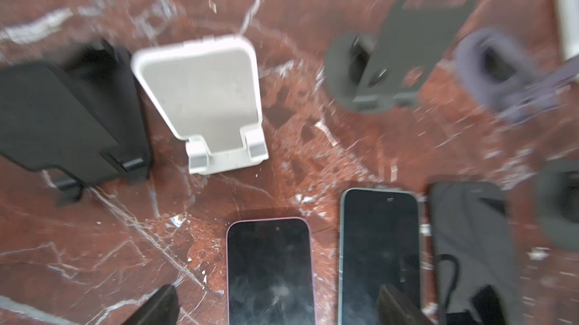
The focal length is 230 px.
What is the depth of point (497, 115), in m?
0.236
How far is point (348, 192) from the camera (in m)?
0.207
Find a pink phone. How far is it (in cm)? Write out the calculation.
Location: (269, 265)
Endpoints: (228, 297), (313, 295)
Size in pixels = √((313 − 228)² + (297 − 295)²) = 85 px
Physical size ≈ 7.0 cm
Distance = focal length × physical size ÷ size in pixels = 230 × 7.0 ÷ 85 = 18.9 cm
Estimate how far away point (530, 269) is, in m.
0.212
